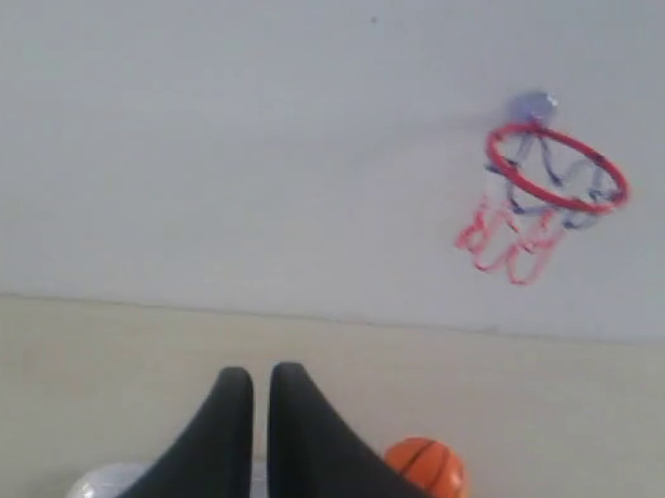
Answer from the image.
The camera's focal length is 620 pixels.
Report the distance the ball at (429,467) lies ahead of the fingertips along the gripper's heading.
9 inches.
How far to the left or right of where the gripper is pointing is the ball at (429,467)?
4 inches to the right.
